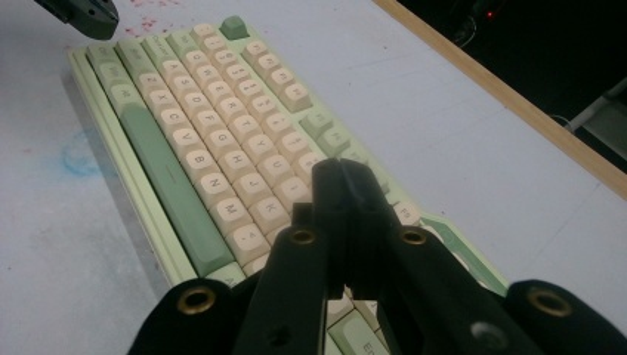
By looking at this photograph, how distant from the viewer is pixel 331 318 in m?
0.15

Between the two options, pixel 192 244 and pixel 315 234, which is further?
pixel 192 244

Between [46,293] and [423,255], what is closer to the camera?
[423,255]

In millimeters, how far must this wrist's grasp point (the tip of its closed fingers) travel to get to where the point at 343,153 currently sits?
96

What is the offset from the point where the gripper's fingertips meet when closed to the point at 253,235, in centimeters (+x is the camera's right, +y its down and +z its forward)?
(-3.9, 2.3, 5.1)

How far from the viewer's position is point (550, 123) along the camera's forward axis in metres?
0.41

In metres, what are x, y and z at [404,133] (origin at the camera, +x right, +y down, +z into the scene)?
(0.084, -0.040, 0.295)

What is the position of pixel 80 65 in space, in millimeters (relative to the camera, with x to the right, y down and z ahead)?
(-159, -76, 218)

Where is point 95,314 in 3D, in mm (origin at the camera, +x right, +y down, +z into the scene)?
(-103, 65, 152)

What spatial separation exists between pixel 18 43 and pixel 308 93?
226 mm

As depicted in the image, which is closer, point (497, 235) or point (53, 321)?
point (53, 321)

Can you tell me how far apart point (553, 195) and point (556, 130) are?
15.0cm

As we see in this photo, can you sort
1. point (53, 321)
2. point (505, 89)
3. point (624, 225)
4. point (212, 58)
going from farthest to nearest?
point (505, 89) → point (624, 225) → point (212, 58) → point (53, 321)

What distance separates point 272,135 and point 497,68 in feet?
5.88

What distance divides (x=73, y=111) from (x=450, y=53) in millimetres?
450

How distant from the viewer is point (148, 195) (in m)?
0.17

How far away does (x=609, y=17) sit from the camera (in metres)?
1.23

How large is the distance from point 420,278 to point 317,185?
4.4 centimetres

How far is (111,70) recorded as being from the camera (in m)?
0.21

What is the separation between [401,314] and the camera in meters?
0.07

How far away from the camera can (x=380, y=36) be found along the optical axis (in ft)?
1.32

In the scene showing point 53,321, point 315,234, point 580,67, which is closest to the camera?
point 315,234

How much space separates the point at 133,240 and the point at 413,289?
16.6 cm

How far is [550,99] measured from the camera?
4.676 ft

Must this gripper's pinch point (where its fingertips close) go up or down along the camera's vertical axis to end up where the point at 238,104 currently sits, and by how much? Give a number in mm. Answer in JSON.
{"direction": "up", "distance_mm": 56}

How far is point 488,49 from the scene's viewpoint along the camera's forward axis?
165.7 cm

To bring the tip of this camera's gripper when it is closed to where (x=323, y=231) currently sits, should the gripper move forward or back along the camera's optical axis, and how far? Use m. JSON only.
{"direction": "back", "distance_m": 0.037}
